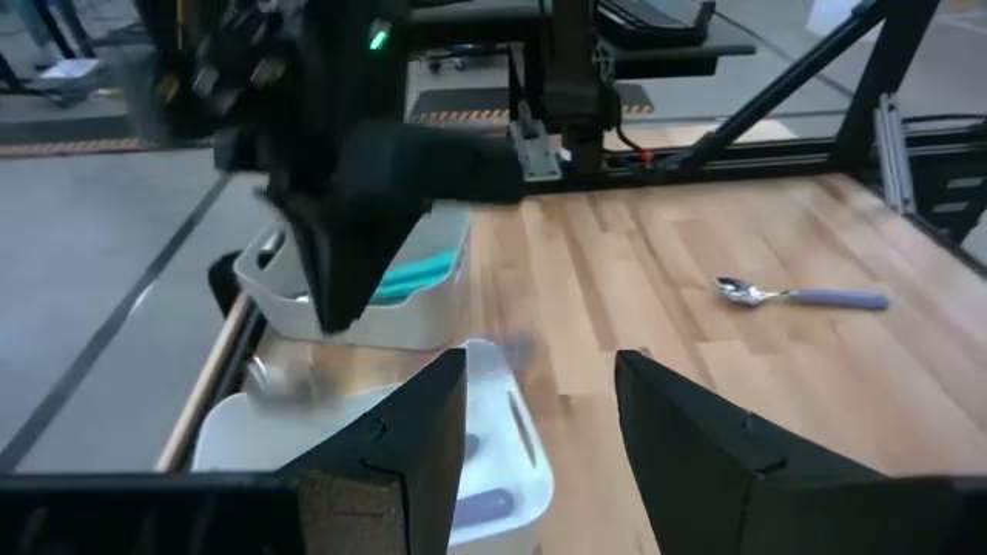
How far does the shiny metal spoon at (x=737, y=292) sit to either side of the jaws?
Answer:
right by 22.1 centimeters
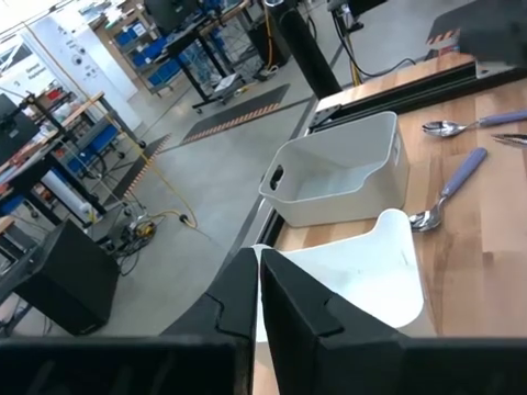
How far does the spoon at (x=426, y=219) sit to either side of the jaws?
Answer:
right by 22.3 centimeters
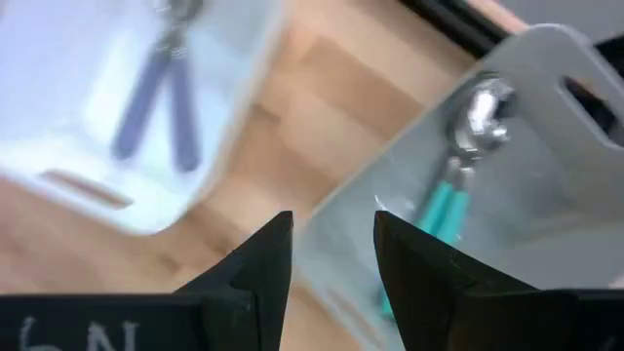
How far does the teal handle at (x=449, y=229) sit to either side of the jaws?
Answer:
right by 9.1 centimeters
